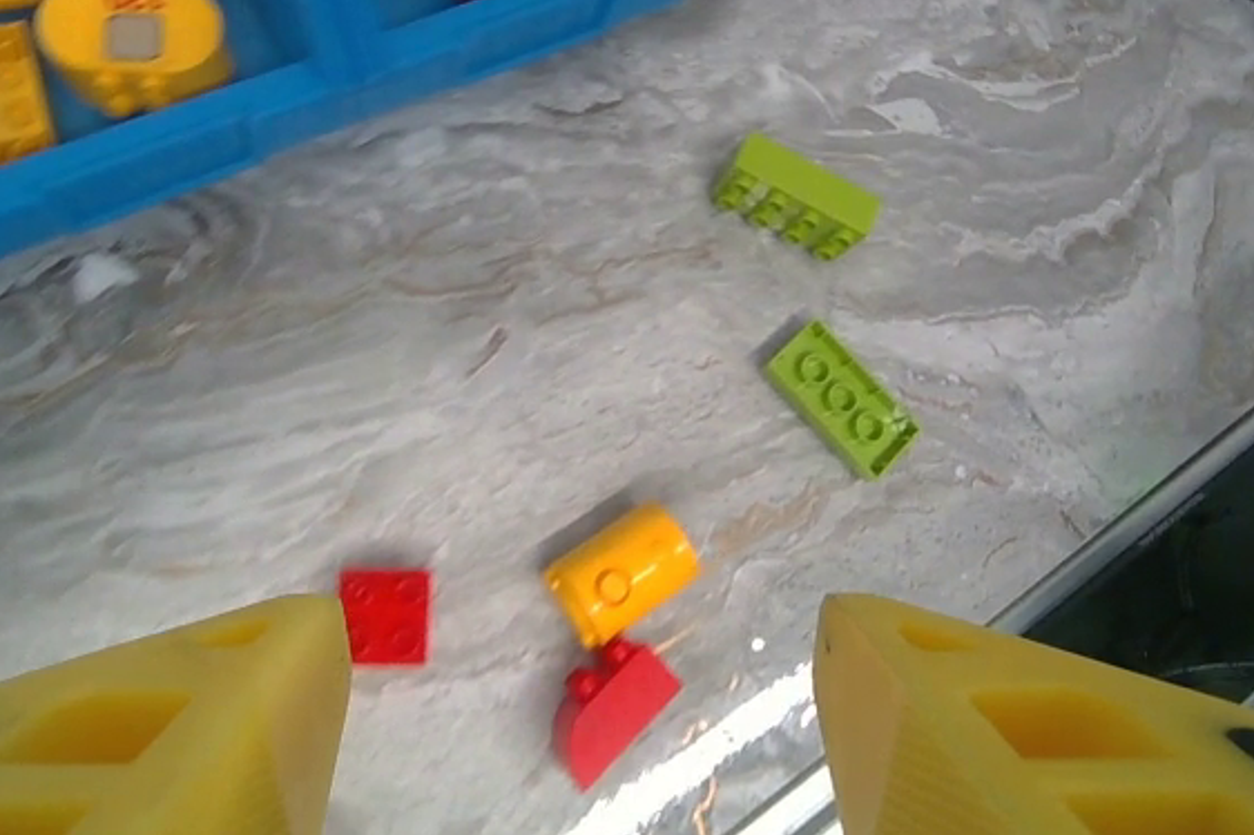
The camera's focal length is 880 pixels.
Operator: From the camera's angle, does the yellow cylinder located at <621, 572> head right if it's pushed away from the red square?
[A] yes
[B] no
Robot: [A] yes
Operator: If a vertical crop line were drawn between the red square and the red sloped brick located at <612, 708>, which side, right or left, should you keep to retain the red sloped brick located at <612, 708>?
[A] right
[B] left
Robot: [A] right
